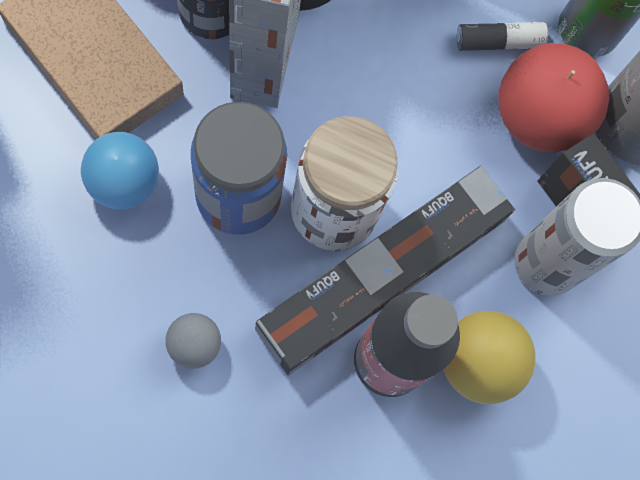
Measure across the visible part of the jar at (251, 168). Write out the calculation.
True span ≈ 6.2 cm
Opposite edges: (192, 168), (285, 168)
Apparent span = 285 - 192 = 93 px
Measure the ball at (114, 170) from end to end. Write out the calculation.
True span ≈ 5.4 cm
Opposite edges: (81, 170), (158, 170)
Apparent span = 158 - 81 = 77 px
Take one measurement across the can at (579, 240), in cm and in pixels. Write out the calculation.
True span ≈ 5.1 cm
Opposite edges: (557, 206), (599, 269)
Apparent span = √((599 - 557)² + (269 - 206)²) = 76 px
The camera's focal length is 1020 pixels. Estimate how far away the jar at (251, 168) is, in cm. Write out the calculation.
Depth = focal length · true span / apparent span = 1020 · 6.2 / 93 = 68.0 cm
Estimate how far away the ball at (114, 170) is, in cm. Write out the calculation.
Depth = focal length · true span / apparent span = 1020 · 5.4 / 77 = 71.5 cm
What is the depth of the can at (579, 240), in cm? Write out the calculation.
Depth = focal length · true span / apparent span = 1020 · 5.1 / 76 = 68.4 cm
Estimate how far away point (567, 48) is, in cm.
75.8
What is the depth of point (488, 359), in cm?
69.6
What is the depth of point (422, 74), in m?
0.818
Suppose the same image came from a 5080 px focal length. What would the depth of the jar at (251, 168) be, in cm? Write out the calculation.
Depth = focal length · true span / apparent span = 5080 · 6.2 / 93 = 338.7 cm
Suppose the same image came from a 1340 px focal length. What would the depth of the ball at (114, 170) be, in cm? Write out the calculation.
Depth = focal length · true span / apparent span = 1340 · 5.4 / 77 = 94.0 cm
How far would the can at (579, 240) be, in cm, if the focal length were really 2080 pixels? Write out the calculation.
Depth = focal length · true span / apparent span = 2080 · 5.1 / 76 = 139.6 cm
